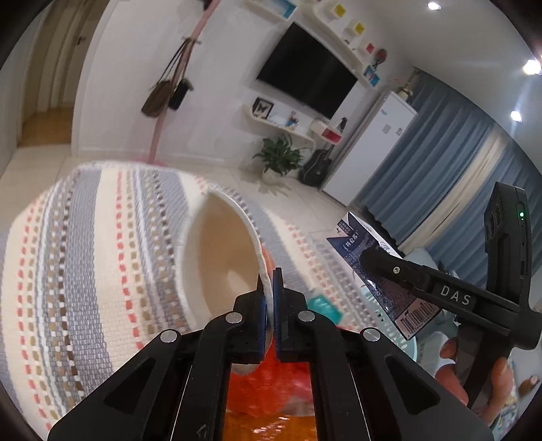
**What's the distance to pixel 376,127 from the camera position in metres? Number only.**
2.13

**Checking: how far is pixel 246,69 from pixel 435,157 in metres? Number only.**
2.48

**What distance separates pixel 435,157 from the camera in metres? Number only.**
2.01

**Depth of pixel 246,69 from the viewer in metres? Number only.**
1.29

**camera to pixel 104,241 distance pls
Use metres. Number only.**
0.16

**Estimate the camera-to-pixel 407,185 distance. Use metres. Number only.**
2.34

